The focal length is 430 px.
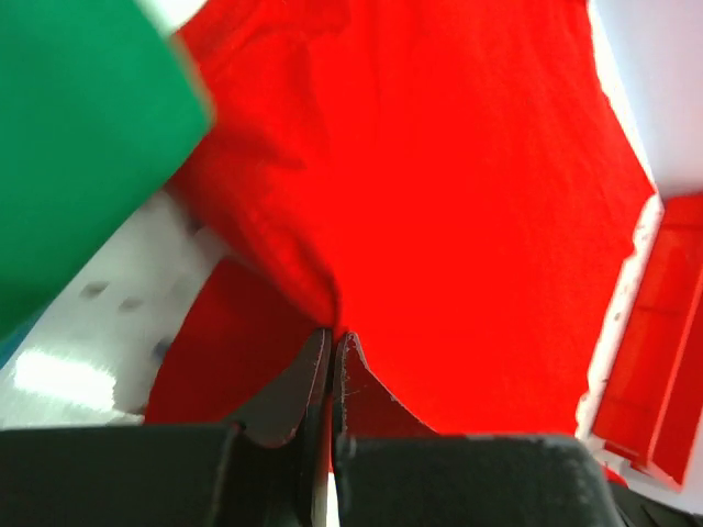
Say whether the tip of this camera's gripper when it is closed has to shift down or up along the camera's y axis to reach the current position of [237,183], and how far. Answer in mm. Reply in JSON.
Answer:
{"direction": "up", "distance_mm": 59}

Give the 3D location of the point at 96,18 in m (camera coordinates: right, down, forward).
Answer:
(-0.079, -0.075, 0.128)

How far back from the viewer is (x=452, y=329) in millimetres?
297

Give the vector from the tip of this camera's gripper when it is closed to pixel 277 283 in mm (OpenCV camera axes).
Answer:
(-27, -17, 37)

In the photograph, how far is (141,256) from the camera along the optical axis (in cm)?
19.6

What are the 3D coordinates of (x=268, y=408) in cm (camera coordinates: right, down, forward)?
(-1.7, 2.7, 8.1)

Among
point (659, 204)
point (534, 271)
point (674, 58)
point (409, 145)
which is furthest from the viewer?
point (659, 204)

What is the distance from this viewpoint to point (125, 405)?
20.0cm

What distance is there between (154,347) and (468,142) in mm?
239

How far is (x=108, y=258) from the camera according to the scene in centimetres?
18.7

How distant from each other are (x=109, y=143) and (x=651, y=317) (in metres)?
0.717

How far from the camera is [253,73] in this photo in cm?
19.4

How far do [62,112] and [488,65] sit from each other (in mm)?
281

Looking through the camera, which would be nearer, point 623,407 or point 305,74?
point 305,74

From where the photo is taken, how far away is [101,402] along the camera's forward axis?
193 millimetres

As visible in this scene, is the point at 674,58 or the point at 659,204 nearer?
the point at 674,58

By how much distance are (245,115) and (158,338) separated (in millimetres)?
113

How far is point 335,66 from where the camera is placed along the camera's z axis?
0.745 feet

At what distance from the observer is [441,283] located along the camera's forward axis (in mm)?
289

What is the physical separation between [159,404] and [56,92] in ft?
0.430

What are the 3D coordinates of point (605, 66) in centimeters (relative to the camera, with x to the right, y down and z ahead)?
(28.2, -22.9, 48.3)

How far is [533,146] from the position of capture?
0.354 meters

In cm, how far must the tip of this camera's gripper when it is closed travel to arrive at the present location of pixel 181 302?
10.1

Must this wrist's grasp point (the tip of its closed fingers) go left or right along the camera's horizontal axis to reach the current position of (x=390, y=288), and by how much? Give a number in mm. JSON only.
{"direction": "right", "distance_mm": 27}

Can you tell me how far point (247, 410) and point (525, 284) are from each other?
312 millimetres

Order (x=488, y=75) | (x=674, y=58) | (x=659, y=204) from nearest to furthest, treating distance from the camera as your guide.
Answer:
(x=488, y=75), (x=674, y=58), (x=659, y=204)

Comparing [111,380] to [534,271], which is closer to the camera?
[111,380]
